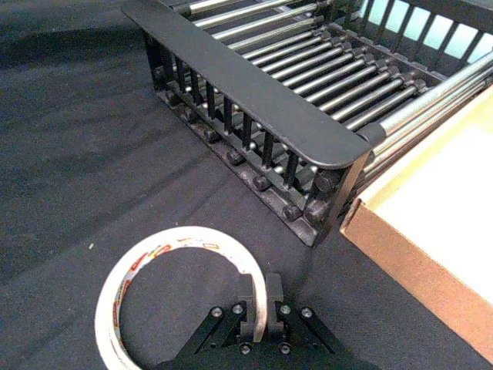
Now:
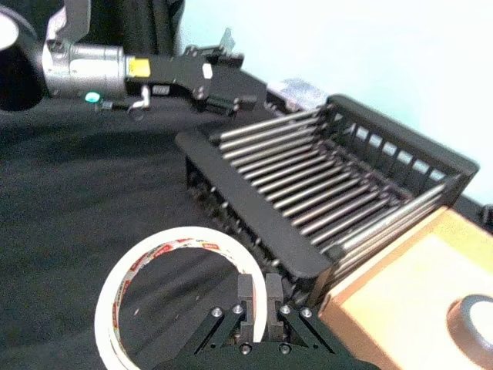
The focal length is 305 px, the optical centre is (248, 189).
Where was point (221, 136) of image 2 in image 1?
[190, 7]
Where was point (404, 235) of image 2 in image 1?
[448, 121]
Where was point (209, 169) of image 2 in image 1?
[174, 40]
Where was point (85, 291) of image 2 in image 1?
[23, 225]
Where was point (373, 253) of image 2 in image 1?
[409, 146]
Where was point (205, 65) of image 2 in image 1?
out of view
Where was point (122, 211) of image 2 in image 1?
[72, 124]
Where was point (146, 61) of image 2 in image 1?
out of view
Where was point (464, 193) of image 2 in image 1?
out of view
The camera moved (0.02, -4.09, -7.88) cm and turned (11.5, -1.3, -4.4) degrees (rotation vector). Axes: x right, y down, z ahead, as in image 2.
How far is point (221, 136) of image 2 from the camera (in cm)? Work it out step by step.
In image 1: (190, 7)
Lens distortion: small
With the camera's turn undone = (190, 7) rotated by (-11.5, 1.3, 4.4) degrees = (213, 79)
Shift in y = 79 - 136 = -57 px
Pixels from centre = 79 - 189 = -110 px
Depth = (focal length * move down - pixels from centre * move ahead) / shift = (305 * (-4.09) - (-110) * (-7.88)) / (-57) = (-1247.45 - 866.8) / (-57) = -2114.25 / (-57) = 37.1 cm
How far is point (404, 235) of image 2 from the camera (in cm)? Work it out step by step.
In image 1: (448, 121)
Lens distortion: small
With the camera's turn undone = (448, 121) rotated by (-11.5, 1.3, 4.4) degrees = (456, 198)
Shift in x = 456 - 404 = 52 px
Pixels from centre = 456 - 248 = 208 px
Depth = (focal length * move right - pixels from centre * move ahead) / shift = (305 * 0.02 - 208 * (-7.88)) / 52 = (6.1 - (-1639.04)) / 52 = 1645.14 / 52 = 31.6 cm
